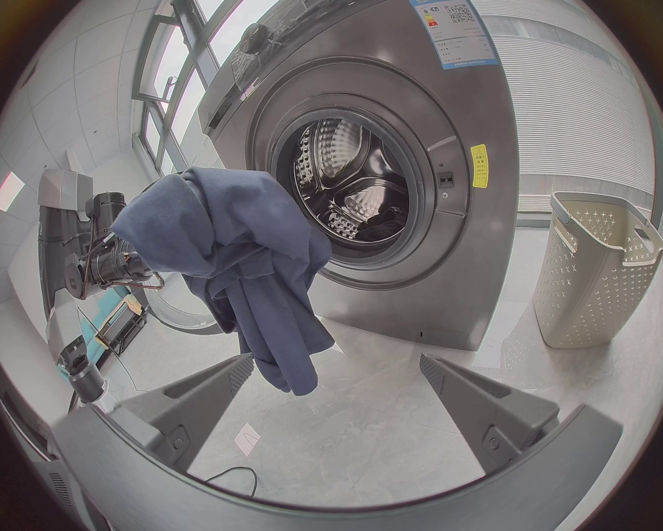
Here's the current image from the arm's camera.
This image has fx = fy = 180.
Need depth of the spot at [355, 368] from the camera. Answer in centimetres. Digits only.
51.2
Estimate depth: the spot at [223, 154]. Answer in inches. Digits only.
15.0
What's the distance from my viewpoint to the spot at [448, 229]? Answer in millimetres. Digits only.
247
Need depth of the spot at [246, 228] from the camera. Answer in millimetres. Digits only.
164
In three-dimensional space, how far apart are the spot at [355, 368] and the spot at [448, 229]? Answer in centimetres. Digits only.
47.4
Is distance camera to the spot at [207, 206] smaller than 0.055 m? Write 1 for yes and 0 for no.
0
